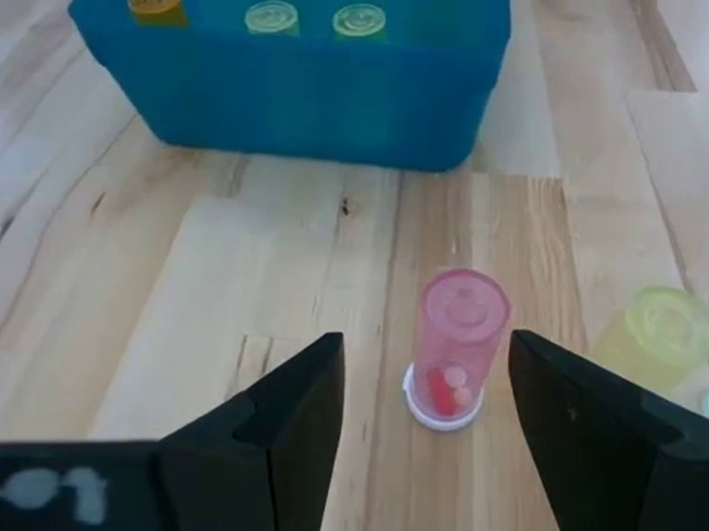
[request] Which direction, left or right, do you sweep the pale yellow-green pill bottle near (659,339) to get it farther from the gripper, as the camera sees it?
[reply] right
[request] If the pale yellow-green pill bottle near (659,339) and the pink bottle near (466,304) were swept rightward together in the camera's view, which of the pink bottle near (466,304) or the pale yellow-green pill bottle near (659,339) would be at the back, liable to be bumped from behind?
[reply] the pink bottle
